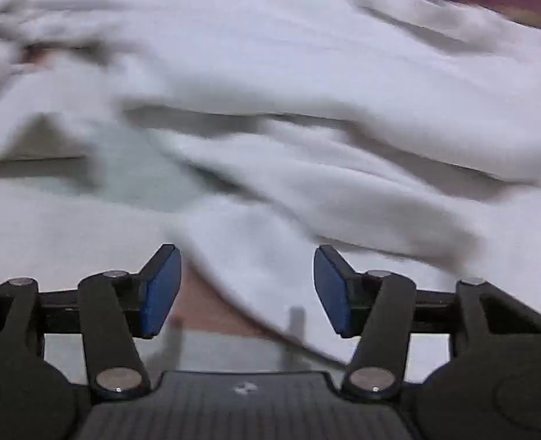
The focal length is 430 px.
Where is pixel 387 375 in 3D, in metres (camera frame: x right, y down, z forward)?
(0.019, 0.026, 0.065)

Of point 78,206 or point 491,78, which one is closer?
point 78,206

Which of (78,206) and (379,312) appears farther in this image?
(78,206)

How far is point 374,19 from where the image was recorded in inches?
15.23

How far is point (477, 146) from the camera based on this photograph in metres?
0.29

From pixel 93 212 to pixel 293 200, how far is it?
0.12 m

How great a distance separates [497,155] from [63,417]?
0.32m

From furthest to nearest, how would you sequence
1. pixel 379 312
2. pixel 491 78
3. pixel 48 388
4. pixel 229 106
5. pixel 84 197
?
1. pixel 491 78
2. pixel 229 106
3. pixel 84 197
4. pixel 379 312
5. pixel 48 388

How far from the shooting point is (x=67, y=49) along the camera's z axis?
0.32 meters

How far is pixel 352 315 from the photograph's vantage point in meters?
0.11

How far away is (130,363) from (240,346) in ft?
0.54

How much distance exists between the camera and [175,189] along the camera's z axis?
0.886 feet

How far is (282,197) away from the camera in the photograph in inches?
10.61

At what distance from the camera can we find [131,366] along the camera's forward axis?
66 mm

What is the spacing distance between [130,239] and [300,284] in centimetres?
10.1

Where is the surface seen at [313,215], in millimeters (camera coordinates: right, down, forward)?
(27, -3, 266)

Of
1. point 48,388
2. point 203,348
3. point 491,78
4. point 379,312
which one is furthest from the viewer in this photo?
point 491,78

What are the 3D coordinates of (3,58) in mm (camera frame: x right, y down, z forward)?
(-227, -131, 297)

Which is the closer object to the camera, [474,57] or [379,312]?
[379,312]

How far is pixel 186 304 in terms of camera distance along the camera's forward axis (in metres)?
0.23

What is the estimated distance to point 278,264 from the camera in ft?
0.82

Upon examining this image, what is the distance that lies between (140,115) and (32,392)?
0.875 feet

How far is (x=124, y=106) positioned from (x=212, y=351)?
0.19 m
